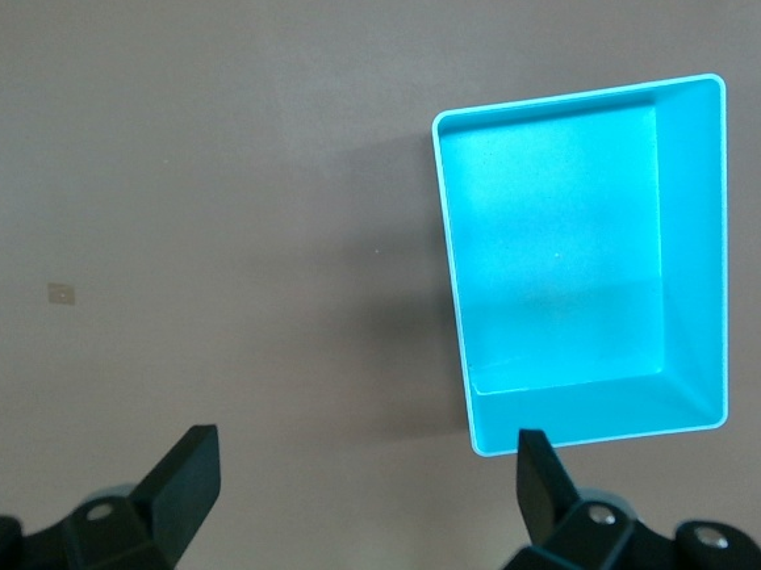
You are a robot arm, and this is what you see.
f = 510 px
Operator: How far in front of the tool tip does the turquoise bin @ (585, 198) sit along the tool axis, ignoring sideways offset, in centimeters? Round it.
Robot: 37 centimeters
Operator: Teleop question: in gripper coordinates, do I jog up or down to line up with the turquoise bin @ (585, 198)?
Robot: up
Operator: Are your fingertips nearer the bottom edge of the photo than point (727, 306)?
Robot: yes
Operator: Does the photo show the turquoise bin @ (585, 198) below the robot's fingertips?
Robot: no
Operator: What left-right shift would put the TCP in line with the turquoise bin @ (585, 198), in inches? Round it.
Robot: right by 8 inches
